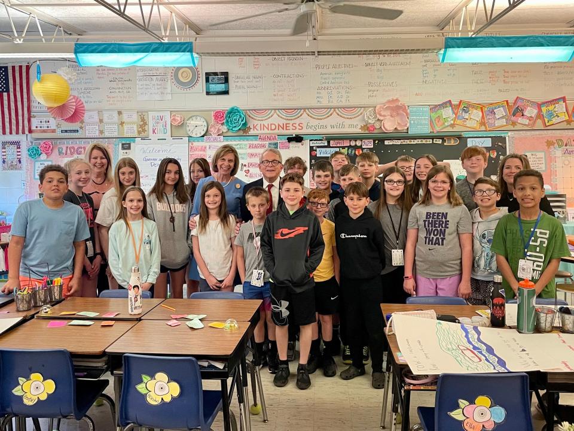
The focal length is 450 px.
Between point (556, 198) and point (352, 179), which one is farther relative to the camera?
point (556, 198)

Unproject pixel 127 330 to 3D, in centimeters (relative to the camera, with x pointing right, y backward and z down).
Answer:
(-83, -233, 60)

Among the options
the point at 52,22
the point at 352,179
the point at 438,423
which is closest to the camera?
the point at 438,423

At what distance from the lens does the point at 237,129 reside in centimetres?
640

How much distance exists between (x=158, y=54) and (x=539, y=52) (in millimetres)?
3578

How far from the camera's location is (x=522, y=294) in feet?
6.86

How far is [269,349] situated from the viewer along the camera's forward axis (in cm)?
361

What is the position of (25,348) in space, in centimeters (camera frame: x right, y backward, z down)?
(-123, -210, 62)

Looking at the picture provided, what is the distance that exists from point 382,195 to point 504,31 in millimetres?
4249

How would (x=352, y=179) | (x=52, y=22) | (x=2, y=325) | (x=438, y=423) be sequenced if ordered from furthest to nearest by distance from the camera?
(x=52, y=22), (x=352, y=179), (x=2, y=325), (x=438, y=423)

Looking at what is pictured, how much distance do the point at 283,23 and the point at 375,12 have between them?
8.97 ft

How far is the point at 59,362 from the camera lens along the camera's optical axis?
201 cm

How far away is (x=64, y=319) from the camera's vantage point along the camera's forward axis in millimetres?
2531

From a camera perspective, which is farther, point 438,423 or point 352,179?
point 352,179

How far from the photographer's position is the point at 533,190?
276 centimetres

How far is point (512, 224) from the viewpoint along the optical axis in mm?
2867

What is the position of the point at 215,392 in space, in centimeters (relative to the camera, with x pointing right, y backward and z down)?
(-36, -227, 89)

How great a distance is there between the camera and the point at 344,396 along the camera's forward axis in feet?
10.3

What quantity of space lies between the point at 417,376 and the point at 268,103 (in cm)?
520

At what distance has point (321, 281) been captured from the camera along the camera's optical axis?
3.39m

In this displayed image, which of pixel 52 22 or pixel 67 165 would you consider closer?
pixel 67 165

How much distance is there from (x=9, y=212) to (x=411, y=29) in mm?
6620

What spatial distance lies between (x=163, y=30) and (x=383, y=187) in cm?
388
